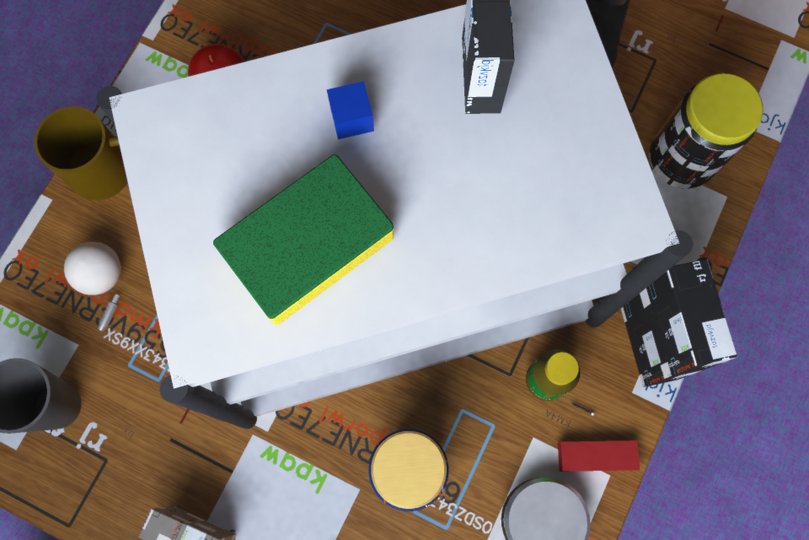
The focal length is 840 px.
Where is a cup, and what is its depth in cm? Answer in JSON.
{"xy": [31, 398], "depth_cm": 86.9}
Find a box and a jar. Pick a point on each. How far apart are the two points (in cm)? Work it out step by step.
Box: pixel (678, 325), depth ≈ 74.7 cm
Jar: pixel (706, 130), depth ≈ 81.3 cm
Gap across the image ≈ 19.1 cm
Depth gap = 81.3 − 74.7 = 6.6 cm
Distance = √(gap across the image² + depth gap²) = √(19.1² + 6.6²) = 20.2 cm
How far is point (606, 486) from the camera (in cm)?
86.3
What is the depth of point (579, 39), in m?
0.666
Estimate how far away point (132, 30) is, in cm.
188.3
